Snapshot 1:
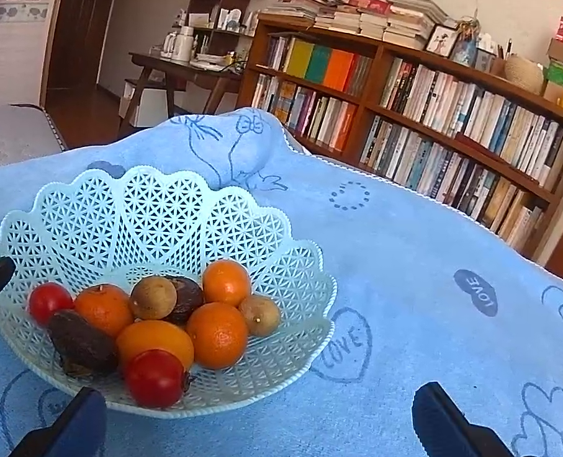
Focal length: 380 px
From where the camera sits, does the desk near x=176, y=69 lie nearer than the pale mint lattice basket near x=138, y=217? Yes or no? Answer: no
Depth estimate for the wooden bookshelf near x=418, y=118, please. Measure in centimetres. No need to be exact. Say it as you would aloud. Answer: one hundred thirty-four centimetres
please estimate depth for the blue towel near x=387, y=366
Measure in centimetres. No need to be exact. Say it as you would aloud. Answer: twenty-six centimetres
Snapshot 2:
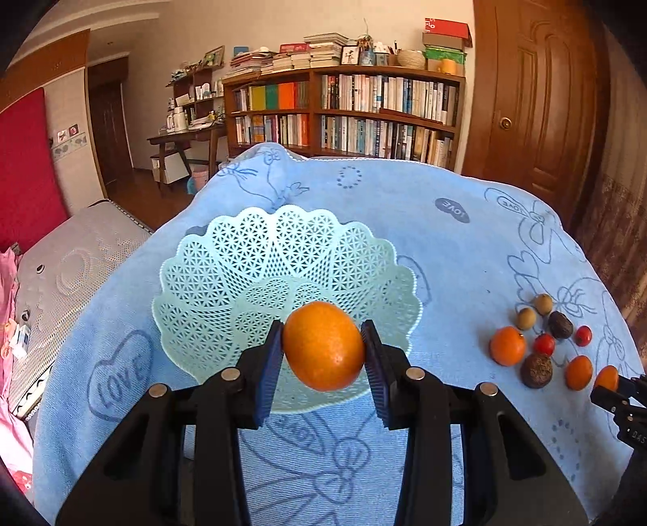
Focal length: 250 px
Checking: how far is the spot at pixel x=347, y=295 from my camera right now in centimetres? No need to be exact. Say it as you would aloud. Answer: twenty-five centimetres
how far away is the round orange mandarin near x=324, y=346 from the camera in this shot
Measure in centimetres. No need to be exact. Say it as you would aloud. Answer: ten centimetres
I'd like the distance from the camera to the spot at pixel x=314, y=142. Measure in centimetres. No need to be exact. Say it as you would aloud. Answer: one hundred thirty-nine centimetres
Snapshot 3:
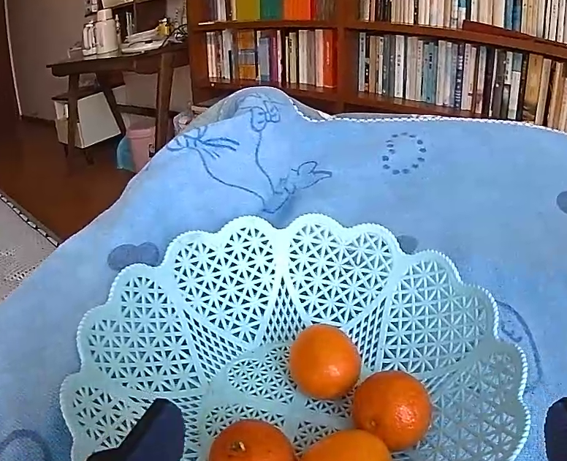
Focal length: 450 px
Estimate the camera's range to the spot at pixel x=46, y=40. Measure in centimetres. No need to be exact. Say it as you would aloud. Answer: three hundred fifty-four centimetres
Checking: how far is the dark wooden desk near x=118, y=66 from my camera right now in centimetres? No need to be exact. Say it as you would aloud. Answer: one hundred ninety-three centimetres
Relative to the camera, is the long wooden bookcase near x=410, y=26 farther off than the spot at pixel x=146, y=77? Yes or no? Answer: no
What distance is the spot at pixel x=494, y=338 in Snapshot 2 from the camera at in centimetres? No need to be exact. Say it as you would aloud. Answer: nineteen centimetres
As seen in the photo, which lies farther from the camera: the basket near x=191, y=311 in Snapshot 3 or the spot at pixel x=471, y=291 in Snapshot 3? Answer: the basket near x=191, y=311 in Snapshot 3
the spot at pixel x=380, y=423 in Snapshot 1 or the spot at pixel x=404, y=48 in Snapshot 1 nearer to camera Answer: the spot at pixel x=380, y=423 in Snapshot 1
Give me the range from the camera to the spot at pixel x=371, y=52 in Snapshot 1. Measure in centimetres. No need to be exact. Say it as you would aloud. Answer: one hundred forty-five centimetres
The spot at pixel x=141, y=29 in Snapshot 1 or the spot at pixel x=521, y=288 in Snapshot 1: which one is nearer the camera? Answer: the spot at pixel x=521, y=288 in Snapshot 1
